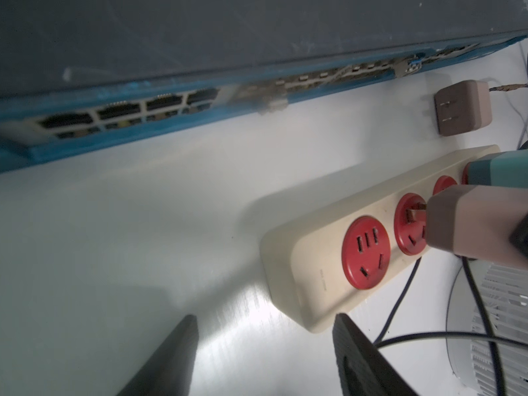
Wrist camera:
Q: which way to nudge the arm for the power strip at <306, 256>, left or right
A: right
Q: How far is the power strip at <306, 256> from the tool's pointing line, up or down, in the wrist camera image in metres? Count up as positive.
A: 0.019
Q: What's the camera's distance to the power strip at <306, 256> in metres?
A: 0.103
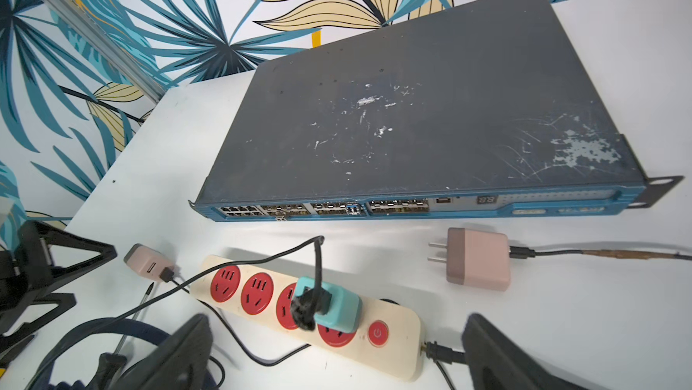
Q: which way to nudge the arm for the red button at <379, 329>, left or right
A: right
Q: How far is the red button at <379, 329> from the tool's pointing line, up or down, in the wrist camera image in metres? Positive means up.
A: -0.106
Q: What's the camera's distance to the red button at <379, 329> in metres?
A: 0.208
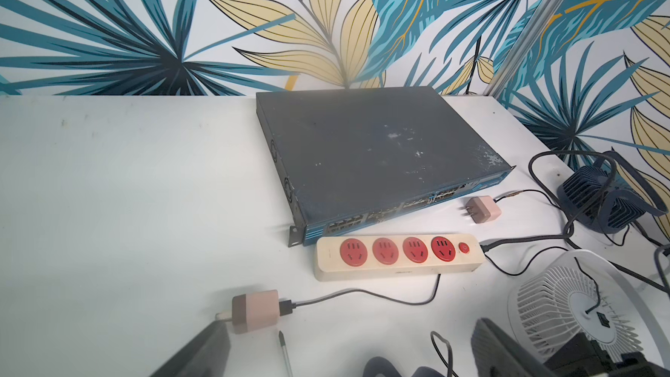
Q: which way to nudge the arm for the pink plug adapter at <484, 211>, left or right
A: right
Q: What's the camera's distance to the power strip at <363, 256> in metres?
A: 0.330
